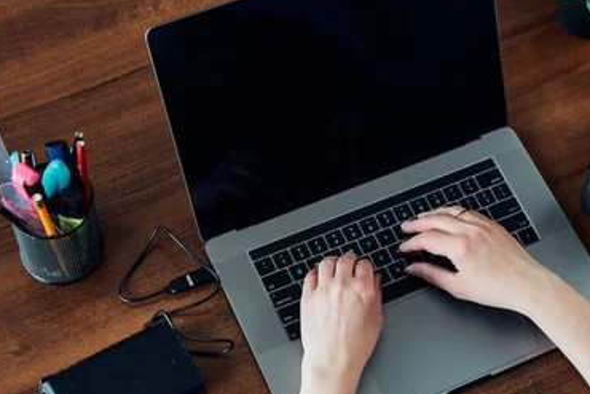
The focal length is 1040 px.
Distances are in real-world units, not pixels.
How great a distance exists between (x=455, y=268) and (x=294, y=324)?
0.19 metres

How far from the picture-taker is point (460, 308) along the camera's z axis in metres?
1.13

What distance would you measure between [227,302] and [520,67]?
0.48m

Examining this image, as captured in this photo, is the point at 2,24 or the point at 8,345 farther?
the point at 2,24

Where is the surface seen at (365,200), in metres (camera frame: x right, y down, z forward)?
(0.08, 0.00, 1.20)

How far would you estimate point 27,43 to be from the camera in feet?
4.35

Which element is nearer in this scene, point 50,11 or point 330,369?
point 330,369

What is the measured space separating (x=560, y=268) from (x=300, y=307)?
298 mm

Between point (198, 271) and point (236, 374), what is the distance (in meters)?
0.13

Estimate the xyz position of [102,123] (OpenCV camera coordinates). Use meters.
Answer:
(-0.23, -0.09, 1.27)

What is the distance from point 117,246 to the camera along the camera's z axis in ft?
3.92

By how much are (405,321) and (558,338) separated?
0.17 m

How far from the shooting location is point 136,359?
43.3 inches

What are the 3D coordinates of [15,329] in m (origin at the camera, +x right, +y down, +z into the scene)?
(-0.30, 0.14, 1.14)

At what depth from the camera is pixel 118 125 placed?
127cm

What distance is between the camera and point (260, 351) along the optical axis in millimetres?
1115

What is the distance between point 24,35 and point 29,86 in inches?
3.1

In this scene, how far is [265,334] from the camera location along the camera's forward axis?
1.12 meters

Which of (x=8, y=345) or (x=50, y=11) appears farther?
(x=50, y=11)

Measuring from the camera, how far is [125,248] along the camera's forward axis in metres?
1.19

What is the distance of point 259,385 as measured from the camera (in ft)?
3.63
